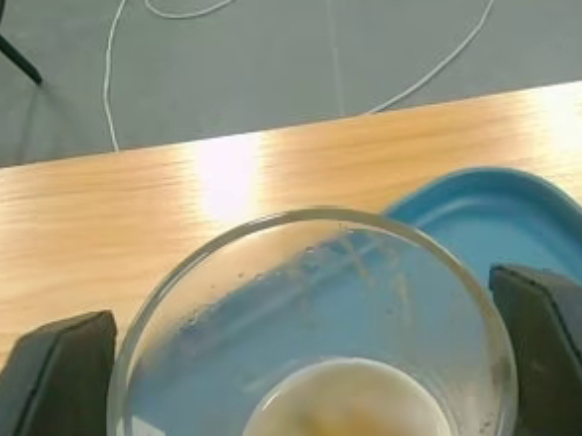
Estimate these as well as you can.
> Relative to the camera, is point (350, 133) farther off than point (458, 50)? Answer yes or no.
no
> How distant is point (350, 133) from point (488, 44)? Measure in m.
about 1.33 metres
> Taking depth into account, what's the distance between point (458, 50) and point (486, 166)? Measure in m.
about 1.34 metres
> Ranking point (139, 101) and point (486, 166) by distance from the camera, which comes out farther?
point (139, 101)
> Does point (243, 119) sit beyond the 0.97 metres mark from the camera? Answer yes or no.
yes
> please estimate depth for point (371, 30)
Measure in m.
about 1.58 metres
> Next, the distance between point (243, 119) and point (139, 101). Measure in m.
about 0.29 metres
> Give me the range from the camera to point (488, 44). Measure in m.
about 1.47 metres
